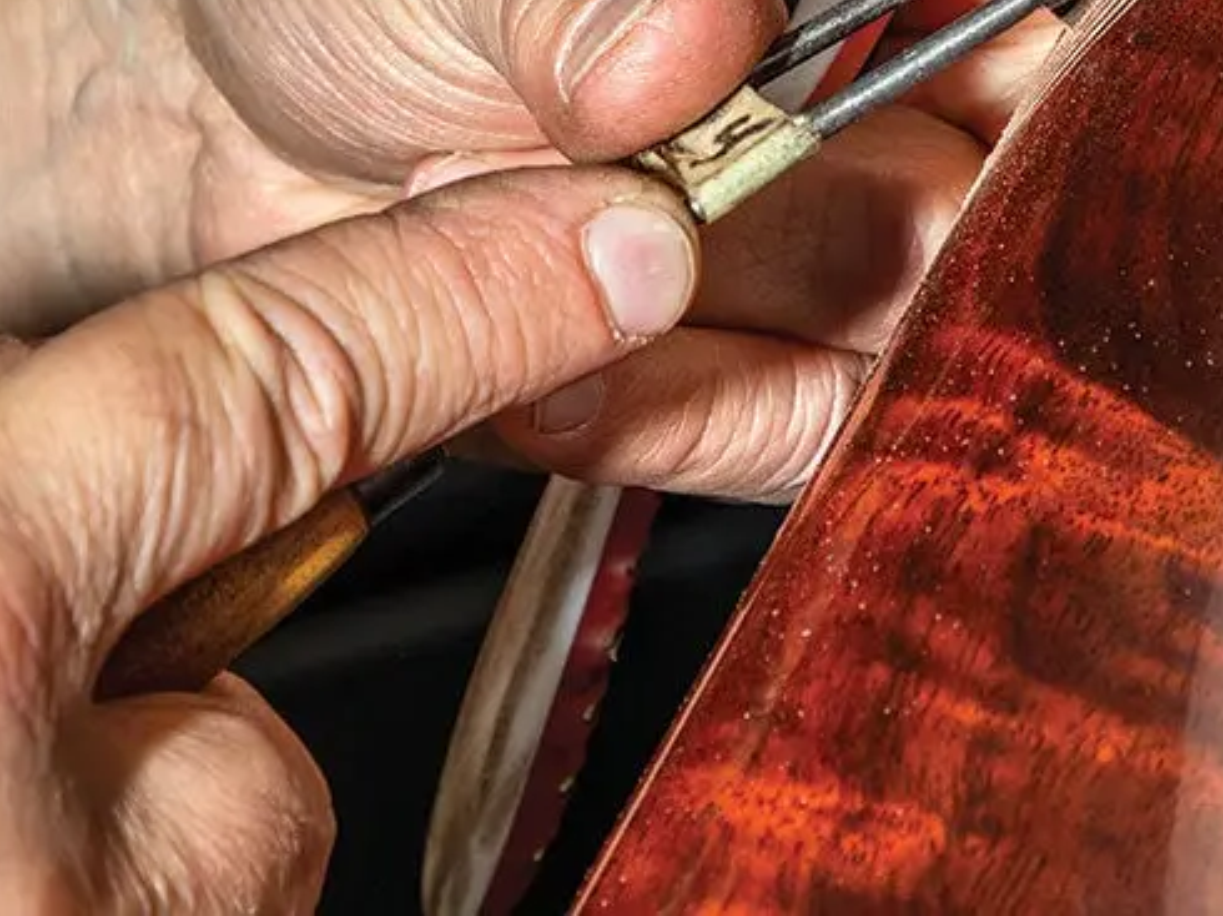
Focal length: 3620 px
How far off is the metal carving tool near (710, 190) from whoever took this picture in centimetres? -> around 33.9 cm
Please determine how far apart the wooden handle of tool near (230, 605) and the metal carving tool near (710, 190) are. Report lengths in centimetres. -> around 5.7 cm
